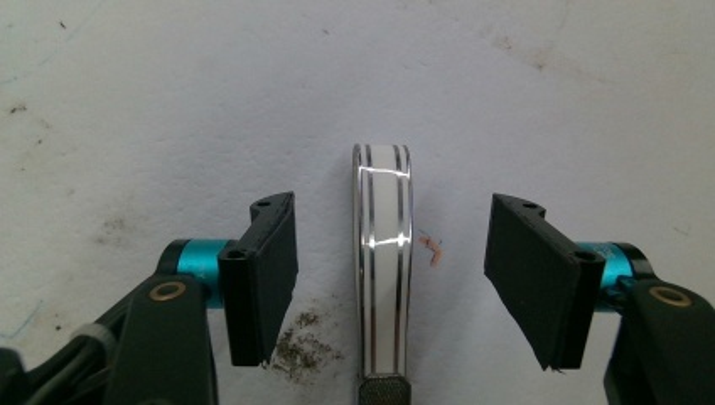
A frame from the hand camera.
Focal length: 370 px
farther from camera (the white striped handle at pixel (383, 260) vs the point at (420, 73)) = the point at (420, 73)
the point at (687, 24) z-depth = 166 millimetres
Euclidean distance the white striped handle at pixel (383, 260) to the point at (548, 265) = 47 millimetres
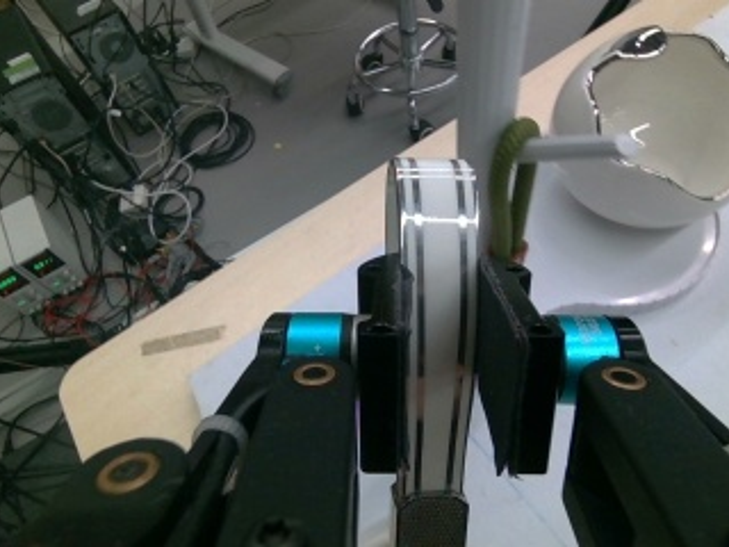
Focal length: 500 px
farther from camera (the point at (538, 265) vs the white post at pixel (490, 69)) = the point at (538, 265)
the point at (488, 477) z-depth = 290 millimetres
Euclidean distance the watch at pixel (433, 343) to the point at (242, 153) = 1432 millimetres
